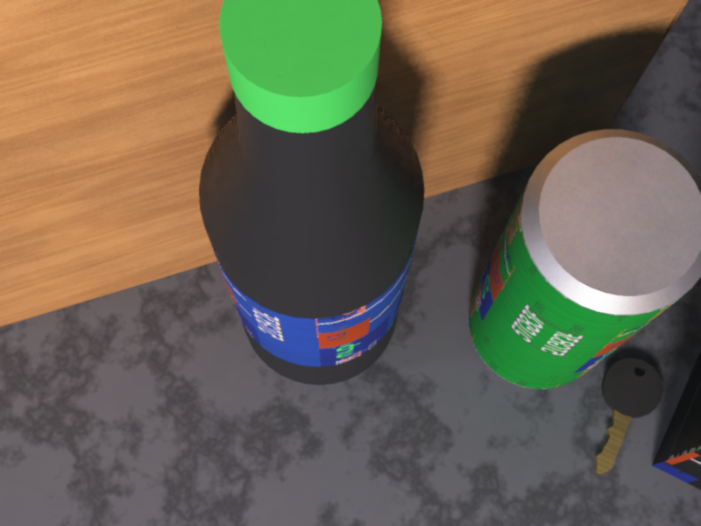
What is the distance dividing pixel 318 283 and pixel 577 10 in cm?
11.1

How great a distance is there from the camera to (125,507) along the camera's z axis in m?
0.405

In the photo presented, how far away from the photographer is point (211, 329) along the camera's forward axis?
0.423 metres

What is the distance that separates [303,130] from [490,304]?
0.548 feet

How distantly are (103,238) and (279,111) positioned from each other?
175 millimetres

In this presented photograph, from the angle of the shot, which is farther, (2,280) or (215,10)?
(2,280)

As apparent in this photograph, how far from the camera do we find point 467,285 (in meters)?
0.429

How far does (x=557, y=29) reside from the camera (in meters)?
0.322

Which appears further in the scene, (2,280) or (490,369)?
(490,369)

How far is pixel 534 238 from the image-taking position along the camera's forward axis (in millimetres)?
296

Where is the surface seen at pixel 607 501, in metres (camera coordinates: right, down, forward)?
(0.095, 0.088, 0.407)

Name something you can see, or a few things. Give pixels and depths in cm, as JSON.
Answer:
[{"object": "can", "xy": [587, 257], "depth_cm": 29.3}, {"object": "key", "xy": [626, 402], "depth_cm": 41.4}]

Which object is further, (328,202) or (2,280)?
(2,280)

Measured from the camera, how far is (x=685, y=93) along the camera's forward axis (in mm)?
452

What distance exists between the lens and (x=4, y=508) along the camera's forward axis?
0.404 metres

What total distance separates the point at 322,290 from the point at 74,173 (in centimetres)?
8.2

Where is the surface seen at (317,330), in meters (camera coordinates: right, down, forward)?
(-0.010, 0.020, 0.321)

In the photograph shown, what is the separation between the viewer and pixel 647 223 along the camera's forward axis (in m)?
0.296
